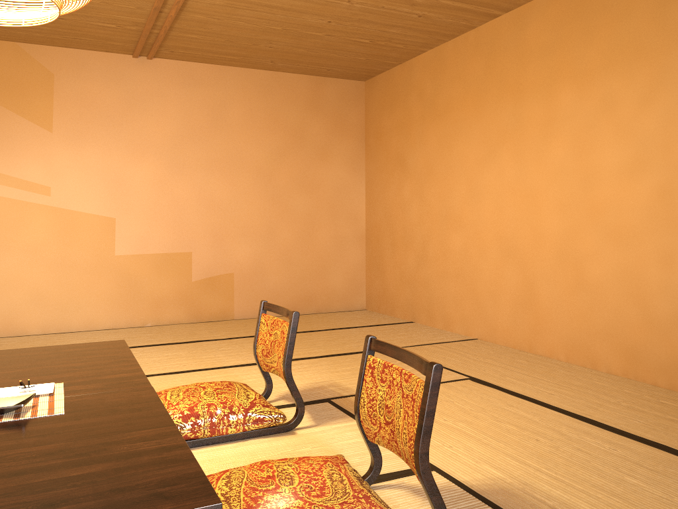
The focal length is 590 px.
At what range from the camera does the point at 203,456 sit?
237 cm

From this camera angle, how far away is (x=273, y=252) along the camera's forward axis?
606 cm

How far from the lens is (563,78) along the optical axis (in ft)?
12.8

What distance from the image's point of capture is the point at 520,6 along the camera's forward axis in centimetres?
423

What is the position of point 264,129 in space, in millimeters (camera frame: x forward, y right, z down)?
(5936, -753, -1381)

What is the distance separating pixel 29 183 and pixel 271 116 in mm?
2325

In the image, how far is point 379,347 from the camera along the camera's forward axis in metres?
1.98

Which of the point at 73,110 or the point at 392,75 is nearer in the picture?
the point at 73,110

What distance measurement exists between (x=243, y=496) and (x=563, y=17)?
364cm

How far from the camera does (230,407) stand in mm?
2544

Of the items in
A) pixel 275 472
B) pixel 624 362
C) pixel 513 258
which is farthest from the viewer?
pixel 513 258

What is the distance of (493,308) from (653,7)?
228cm

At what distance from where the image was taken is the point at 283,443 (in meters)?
2.52

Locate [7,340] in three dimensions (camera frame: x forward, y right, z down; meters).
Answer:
(4.88, -2.75, 0.62)

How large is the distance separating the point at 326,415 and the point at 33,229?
3.57 meters

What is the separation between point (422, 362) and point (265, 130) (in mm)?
4663

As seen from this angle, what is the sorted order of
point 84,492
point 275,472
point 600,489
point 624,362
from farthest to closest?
point 624,362 > point 600,489 > point 275,472 > point 84,492

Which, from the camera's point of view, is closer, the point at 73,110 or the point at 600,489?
the point at 600,489

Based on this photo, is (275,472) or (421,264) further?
(421,264)

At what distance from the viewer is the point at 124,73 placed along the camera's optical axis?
5342 millimetres

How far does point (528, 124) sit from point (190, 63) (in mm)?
3230

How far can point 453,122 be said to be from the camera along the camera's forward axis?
4992 millimetres

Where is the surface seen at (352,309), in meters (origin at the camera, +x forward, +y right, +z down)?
(6.48, 0.15, 0.47)
